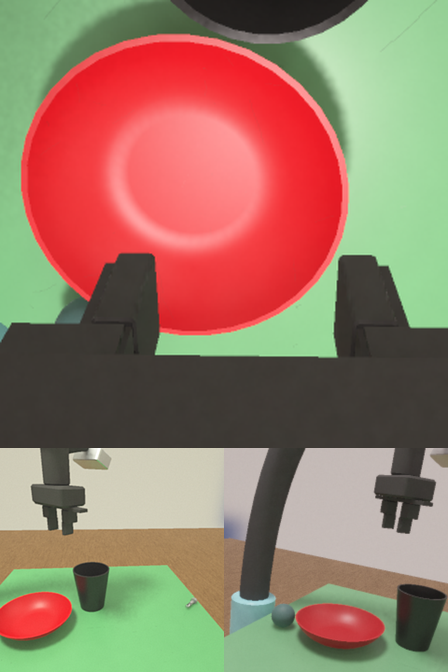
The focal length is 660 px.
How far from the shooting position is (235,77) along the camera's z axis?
1.002ft

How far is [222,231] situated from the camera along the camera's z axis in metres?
0.354

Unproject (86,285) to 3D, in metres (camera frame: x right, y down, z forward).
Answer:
(-0.071, 0.032, 0.344)

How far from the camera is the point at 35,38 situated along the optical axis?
1.049 ft

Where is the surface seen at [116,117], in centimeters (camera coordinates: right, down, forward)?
(-5.3, -5.3, 32.7)

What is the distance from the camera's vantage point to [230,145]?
332mm

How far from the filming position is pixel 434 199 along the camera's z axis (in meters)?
0.340

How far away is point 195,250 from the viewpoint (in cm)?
36.0

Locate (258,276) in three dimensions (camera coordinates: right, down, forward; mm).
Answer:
(18, 28, 350)

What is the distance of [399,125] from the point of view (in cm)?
32.4

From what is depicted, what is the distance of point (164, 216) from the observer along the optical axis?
353 millimetres

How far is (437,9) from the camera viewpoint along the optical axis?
298 mm
